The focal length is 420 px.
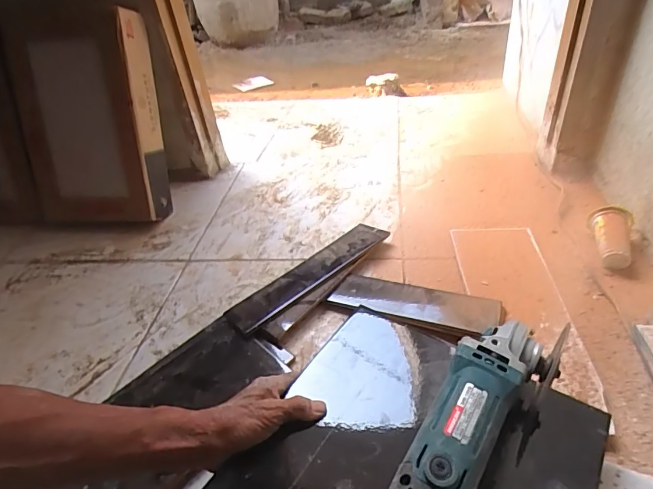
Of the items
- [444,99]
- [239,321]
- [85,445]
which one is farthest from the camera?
[444,99]

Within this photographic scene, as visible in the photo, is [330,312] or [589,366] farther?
[330,312]

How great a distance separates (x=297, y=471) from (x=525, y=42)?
1.311 m

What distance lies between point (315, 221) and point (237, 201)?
20.5 centimetres

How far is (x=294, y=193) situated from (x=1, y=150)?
61.6 centimetres

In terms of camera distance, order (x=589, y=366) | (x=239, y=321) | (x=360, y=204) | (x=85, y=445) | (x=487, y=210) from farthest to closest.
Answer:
(x=360, y=204)
(x=487, y=210)
(x=239, y=321)
(x=589, y=366)
(x=85, y=445)

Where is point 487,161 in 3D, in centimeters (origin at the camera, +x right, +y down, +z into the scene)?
(39.6, -20.3, 100.4)

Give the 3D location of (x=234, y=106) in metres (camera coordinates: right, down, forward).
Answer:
(-0.370, -0.560, 1.716)

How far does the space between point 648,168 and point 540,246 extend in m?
0.216

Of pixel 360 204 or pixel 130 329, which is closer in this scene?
pixel 130 329

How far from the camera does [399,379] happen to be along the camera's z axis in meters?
0.465

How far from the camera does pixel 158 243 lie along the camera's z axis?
33.47 inches

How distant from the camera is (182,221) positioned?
893mm

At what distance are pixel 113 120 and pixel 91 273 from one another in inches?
12.02

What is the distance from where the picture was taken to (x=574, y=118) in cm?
86.7

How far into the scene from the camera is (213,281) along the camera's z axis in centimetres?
75.6

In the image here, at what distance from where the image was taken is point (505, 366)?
377 mm

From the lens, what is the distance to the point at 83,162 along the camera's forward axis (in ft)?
2.916

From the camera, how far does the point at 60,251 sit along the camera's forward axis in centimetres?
88.5

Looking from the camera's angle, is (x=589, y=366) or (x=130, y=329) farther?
(x=130, y=329)

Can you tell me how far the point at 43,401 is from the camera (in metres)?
0.372

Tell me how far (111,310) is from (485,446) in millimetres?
617

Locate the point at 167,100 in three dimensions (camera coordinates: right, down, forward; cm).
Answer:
(-34.6, -31.5, 92.7)
